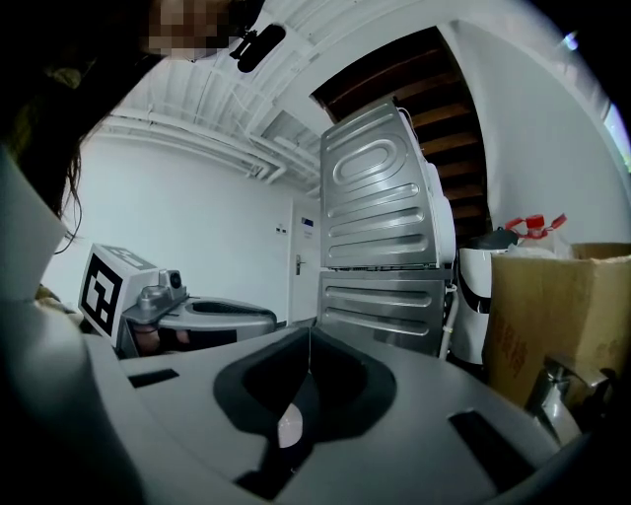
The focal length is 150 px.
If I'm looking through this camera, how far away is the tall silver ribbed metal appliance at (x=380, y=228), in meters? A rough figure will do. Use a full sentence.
From where the picture was taken, the tall silver ribbed metal appliance at (x=380, y=228) is about 0.50m away.
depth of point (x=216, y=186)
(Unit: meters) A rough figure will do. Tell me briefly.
The camera sees point (x=216, y=186) at a depth of 1.56m.
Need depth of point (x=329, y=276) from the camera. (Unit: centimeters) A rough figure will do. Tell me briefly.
Point (x=329, y=276) appears at a camera distance of 64cm.
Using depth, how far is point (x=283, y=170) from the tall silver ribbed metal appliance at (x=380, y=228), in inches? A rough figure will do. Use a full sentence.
The Euclidean distance from point (x=283, y=170) to the tall silver ribbed metal appliance at (x=380, y=228) measures 69in.
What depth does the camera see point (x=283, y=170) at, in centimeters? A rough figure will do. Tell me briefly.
Measured from the camera, point (x=283, y=170) is 179cm away.
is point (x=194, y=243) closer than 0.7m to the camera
no
